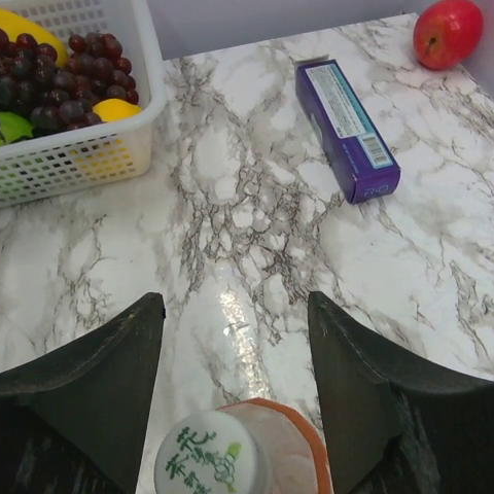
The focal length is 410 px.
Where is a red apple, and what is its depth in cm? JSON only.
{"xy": [450, 26], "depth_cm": 47.9}
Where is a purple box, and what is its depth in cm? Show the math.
Position in the image: (367, 172)
Edges: (320, 141), (368, 117)
Span in the image = √((368 - 320)² + (141 - 117)²) = 54 px
Physical span ≈ 5.6 cm
Depth = focal length × physical span / span in the image = 410 × 5.6 / 54 = 42.5 cm
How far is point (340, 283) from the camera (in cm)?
37.7
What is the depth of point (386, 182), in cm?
40.0
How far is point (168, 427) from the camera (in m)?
0.317
